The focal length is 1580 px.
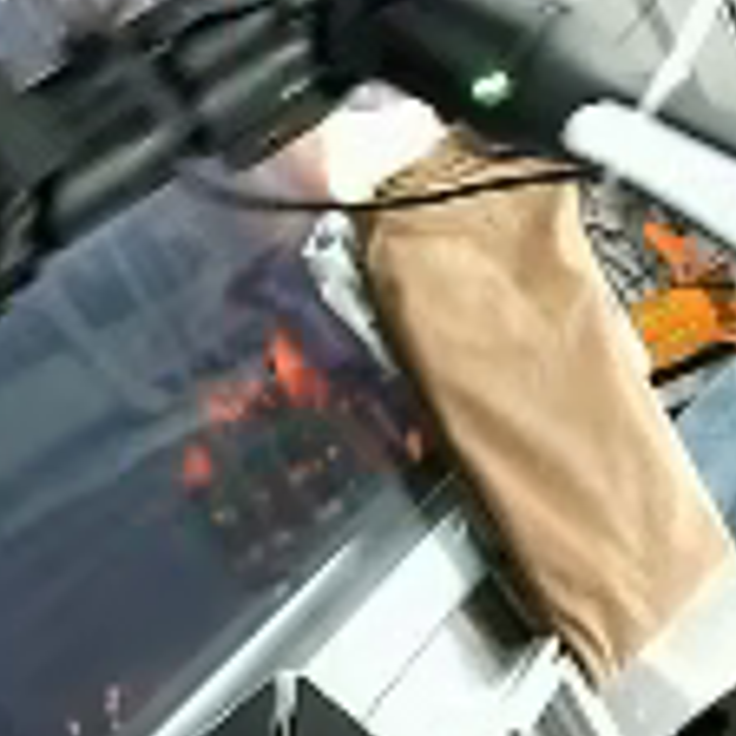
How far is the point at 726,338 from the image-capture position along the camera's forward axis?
244.4cm

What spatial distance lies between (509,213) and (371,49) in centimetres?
33.1

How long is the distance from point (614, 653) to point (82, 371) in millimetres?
390

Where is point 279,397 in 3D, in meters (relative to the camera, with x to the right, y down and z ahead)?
(-0.045, 0.015, 0.803)

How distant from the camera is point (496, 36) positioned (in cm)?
57.3

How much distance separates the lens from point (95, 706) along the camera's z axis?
2.025ft

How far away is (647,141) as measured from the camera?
0.55 meters

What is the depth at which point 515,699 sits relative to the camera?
33.07 inches

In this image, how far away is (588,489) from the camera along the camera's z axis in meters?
0.91

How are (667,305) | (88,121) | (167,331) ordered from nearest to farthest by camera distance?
(88,121) → (167,331) → (667,305)

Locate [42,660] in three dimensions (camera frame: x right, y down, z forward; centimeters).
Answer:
(-12.7, 11.4, 60.4)

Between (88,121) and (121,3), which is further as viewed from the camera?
(121,3)

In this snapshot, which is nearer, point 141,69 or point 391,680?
point 141,69

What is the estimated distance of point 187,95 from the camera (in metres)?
0.56

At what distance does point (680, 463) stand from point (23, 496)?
484 millimetres

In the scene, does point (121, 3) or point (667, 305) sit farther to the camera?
point (667, 305)

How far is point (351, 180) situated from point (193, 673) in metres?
0.33

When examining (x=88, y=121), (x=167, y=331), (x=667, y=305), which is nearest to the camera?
(x=88, y=121)

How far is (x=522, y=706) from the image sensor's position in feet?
2.76

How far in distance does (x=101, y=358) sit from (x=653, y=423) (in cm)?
39.4

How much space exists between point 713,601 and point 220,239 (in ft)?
1.62

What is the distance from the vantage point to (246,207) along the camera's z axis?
82.5cm

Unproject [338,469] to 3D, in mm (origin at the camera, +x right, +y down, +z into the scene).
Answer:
(-15, 53, 821)
